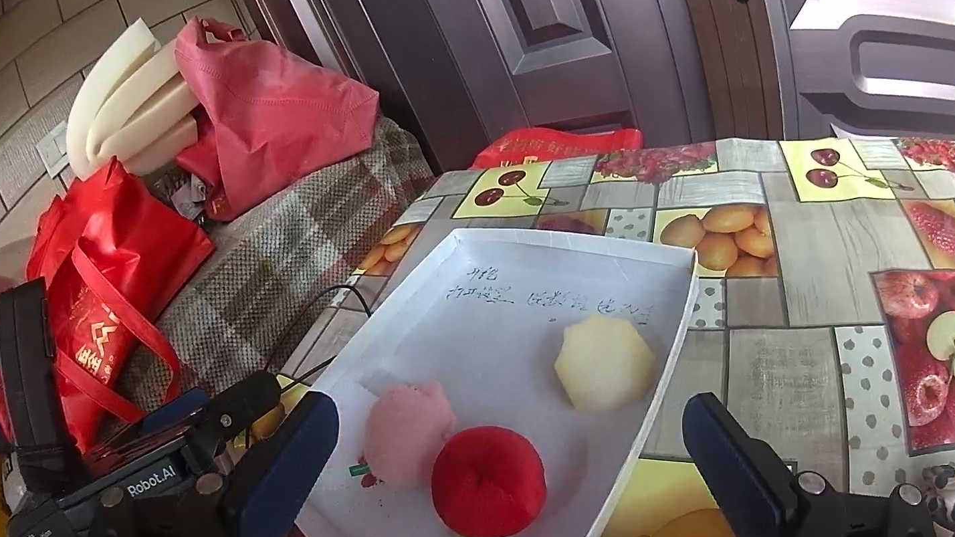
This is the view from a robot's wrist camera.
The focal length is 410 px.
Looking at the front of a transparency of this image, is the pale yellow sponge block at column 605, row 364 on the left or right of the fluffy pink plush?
Right
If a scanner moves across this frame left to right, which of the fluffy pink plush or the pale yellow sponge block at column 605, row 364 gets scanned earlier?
The fluffy pink plush
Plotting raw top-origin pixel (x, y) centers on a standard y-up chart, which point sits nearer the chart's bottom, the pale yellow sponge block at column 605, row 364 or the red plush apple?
The pale yellow sponge block
